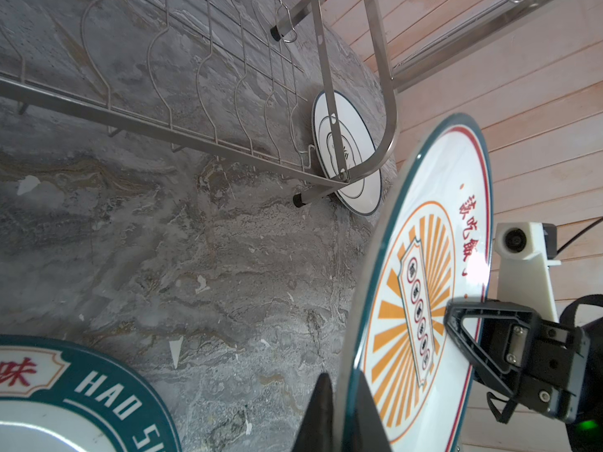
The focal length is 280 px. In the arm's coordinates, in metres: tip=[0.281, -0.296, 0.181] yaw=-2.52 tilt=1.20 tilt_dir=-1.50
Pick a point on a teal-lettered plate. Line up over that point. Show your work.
Teal-lettered plate: pixel (52, 405)
Going straight down, the gripper lands at: (149, 384)
Error right in the image ≈ -0.039 m
Error up in the image ≈ -0.008 m
Image right, in the arm's axes = (cos(yaw), sin(yaw)) = (cos(-2.52), sin(-2.52)) = (-0.813, -0.582)
Image up, in the arm's axes = (-sin(yaw), cos(yaw)) = (0.582, -0.813)
Move = error right × image right + error up × image up = -0.039 × (-0.813, -0.582) + (-0.008) × (0.582, -0.813) = (0.027, 0.029) m
Target = tip + move = (0.281, -0.296) + (0.027, 0.029) = (0.308, -0.267) m
Length of the move = √(0.027² + 0.029²) = 0.040 m
Already lined up (within 0.02 m)? 0.040 ≥ 0.02, so no
